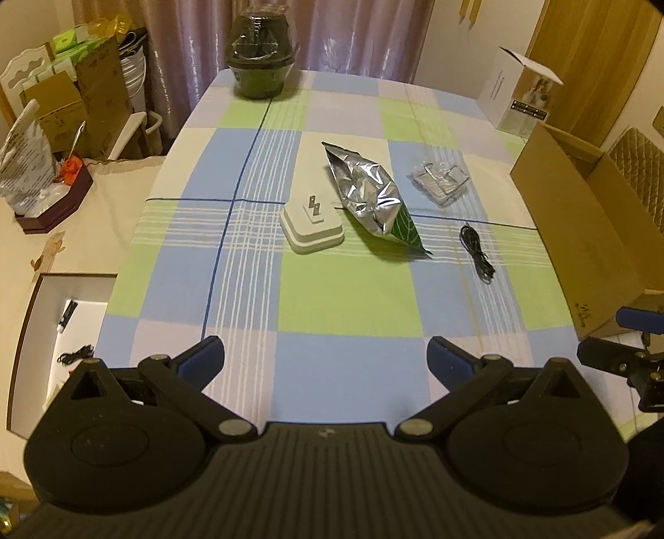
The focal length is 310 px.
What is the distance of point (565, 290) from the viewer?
13.95 inches

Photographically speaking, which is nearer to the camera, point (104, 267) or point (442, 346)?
point (442, 346)

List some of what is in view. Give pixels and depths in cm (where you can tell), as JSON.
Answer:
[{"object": "dark domed container", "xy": [262, 54], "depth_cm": 44.4}, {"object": "open cardboard box", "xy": [581, 224], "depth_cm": 31.9}, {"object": "coiled black cable", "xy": [477, 252]}, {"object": "white tray", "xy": [62, 328]}, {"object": "white charger", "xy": [312, 226], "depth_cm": 34.0}, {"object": "green leaf", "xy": [374, 201], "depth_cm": 35.3}]

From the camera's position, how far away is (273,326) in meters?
0.298

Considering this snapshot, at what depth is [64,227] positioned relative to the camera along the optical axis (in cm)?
65.2

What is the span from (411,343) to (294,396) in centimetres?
12.9

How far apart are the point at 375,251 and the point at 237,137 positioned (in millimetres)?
298

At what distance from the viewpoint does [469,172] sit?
0.483 meters

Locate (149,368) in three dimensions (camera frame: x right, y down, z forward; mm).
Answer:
(-56, 33, 83)

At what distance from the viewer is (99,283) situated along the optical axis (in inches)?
19.03

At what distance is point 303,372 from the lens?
10.79 inches

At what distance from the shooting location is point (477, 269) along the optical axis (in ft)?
1.199

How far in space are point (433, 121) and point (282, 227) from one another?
0.425 meters

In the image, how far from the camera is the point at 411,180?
17.61 inches

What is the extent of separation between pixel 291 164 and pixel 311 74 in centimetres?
36.0

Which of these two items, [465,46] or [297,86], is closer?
[297,86]

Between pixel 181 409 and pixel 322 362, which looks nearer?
pixel 181 409

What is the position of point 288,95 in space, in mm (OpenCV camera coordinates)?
(-76, -340, 559)
